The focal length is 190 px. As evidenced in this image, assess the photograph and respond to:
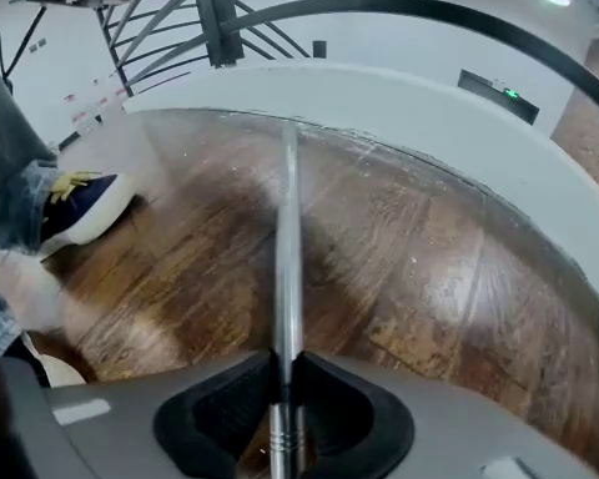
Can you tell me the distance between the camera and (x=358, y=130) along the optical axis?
29.6 cm

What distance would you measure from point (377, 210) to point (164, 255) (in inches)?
8.47

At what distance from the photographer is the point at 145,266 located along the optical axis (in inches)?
5.89

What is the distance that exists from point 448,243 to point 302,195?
15.3cm

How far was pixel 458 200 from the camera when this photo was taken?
0.19 meters

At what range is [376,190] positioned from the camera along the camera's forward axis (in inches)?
7.95

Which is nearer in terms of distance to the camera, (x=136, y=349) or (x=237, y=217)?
(x=136, y=349)

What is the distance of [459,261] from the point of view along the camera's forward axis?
0.14 m

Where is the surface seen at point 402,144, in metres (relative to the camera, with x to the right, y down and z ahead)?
(0.161, -0.152, 0.266)

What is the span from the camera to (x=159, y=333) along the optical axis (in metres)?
0.11

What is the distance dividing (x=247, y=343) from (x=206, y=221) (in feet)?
0.41

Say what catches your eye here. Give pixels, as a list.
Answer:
- handle (288,232)
- shoe (87,202)

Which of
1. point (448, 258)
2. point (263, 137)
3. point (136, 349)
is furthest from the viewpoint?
point (263, 137)

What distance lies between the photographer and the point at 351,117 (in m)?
0.29

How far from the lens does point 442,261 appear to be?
14.4 centimetres

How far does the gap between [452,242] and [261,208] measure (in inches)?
7.47

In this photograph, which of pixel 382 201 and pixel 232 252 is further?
pixel 382 201

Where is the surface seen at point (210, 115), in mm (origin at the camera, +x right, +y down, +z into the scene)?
(-225, -329, 421)
